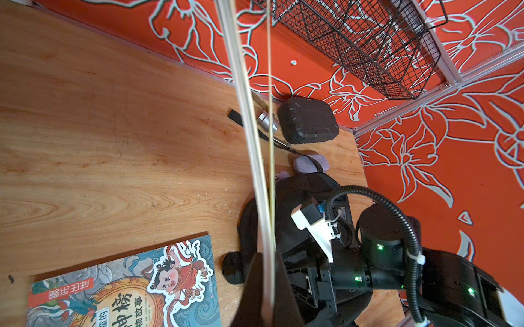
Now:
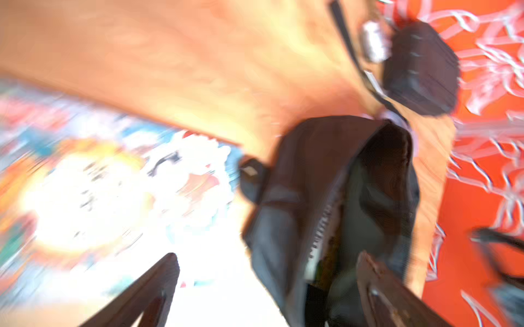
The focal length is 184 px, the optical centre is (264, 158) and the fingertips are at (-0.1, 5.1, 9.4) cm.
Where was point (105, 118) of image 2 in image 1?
[116, 266]
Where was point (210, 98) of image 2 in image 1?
[177, 214]
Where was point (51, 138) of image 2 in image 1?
[89, 296]
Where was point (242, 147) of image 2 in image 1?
[208, 233]
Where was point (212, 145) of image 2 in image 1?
[187, 245]
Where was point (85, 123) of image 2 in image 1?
[105, 276]
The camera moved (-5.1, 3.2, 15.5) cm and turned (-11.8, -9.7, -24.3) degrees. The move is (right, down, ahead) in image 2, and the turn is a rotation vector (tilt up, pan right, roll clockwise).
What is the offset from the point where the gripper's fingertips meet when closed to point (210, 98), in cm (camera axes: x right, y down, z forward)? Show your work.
In image 1: (177, 214)
Lens distortion: small, but non-square pixels can throw off triangulation
Estimated depth ≈ 23.1 cm
Right of the camera ≈ -6.9 cm
Down from the camera ≈ -7.0 cm
Offset = (right, down, depth) − fingertips = (-6.9, -7.0, 23.1) − (-0.1, 5.1, 9.4) = (-6.8, -12.1, 13.7) cm
Between the fingers? no
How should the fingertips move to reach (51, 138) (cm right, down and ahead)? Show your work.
In image 1: (89, 296)
Lens distortion: small
Without the rotation = (89, 296) rotated by (11.8, 9.7, 24.3) degrees = (126, 173)
Parallax in x = 126 − 51 = 75 px
Pixels from centre = 126 − 264 = -138 px
Depth = (focal length × move right − pixels from centre × move ahead) / parallax = (184 × (-5.1) − (-138) × 15.5) / 75 = (-938.4 − (-2139)) / 75 = 1200.6 / 75 = 16.0 cm
Right of the camera ≈ -18.6 cm
Down from the camera ≈ -1.6 cm
Offset = (right, down, depth) − fingertips = (-18.6, -1.6, 16.0) − (-0.1, 5.1, 9.4) = (-18.5, -6.7, 6.6) cm
Between the fingers? no
